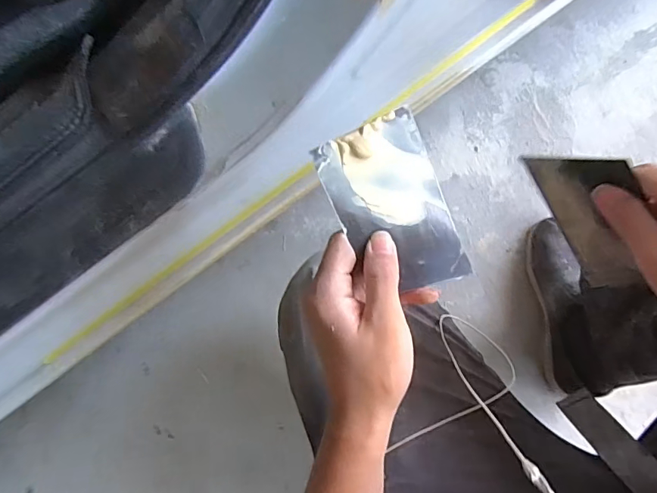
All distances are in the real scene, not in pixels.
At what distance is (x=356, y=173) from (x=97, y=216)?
263 millimetres

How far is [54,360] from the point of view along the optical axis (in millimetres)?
452

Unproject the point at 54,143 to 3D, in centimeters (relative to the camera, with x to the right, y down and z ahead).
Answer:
(-23.7, -9.0, 38.7)

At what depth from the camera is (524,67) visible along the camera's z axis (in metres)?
0.722

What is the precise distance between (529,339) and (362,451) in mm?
498

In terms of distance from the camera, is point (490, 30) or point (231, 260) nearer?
point (490, 30)

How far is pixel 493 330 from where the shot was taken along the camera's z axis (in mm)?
688

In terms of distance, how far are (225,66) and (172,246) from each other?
17.8cm

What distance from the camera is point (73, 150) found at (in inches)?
15.38

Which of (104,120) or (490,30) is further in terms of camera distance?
(490,30)

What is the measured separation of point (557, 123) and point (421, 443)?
56.1 cm

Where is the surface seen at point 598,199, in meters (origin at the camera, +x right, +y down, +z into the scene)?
(0.189, -0.033, 0.313)

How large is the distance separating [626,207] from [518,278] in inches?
16.36

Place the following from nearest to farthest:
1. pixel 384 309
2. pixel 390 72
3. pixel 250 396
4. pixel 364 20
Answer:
pixel 384 309 → pixel 364 20 → pixel 390 72 → pixel 250 396

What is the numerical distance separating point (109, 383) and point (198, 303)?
0.628 feet

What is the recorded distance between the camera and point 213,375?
0.706 metres

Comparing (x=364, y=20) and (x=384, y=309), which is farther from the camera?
(x=364, y=20)

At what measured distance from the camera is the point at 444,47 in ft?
1.457

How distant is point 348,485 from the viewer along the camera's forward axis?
0.935 ft

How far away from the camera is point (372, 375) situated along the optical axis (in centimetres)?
27.5

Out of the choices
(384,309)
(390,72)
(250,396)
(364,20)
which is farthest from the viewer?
(250,396)

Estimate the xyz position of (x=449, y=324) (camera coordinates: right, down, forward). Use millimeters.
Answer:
(129, 83, 476)

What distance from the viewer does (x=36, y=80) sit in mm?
407
